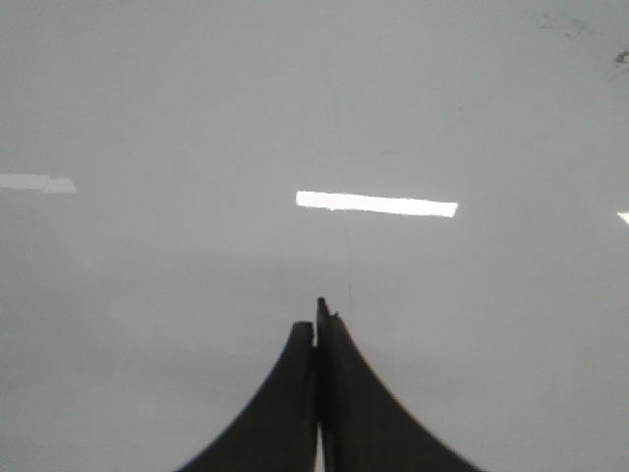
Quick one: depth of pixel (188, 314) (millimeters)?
~330 millimeters
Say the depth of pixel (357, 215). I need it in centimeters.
~32.0 centimeters
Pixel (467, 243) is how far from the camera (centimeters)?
~31.7 centimeters
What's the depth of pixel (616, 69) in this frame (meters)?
~0.320 meters
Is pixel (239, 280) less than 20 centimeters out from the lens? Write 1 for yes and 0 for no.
0
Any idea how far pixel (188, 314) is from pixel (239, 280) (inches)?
~1.7 inches
